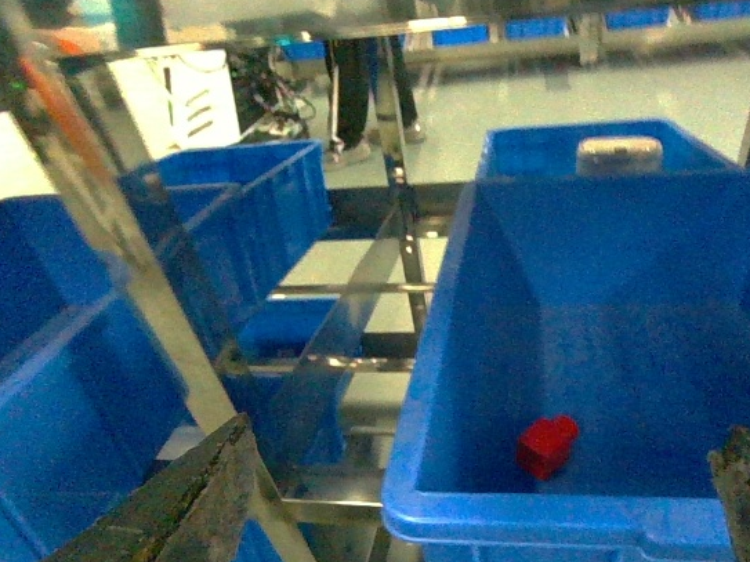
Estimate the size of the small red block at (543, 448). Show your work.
Actual span ≈ 5.8 cm
Opposite edges: (528, 471), (565, 416)
Apparent span = √((565 − 528)² + (471 − 416)²) = 66 px
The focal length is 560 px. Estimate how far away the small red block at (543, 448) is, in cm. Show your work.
Distance = focal length × actual span ÷ apparent span = 560 × 5.8 ÷ 66 = 49.2 cm
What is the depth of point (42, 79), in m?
0.27
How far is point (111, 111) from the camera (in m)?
0.30
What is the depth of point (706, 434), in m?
0.52
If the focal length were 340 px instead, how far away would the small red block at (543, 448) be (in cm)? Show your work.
Distance = focal length × actual span ÷ apparent span = 340 × 5.8 ÷ 66 = 29.9 cm
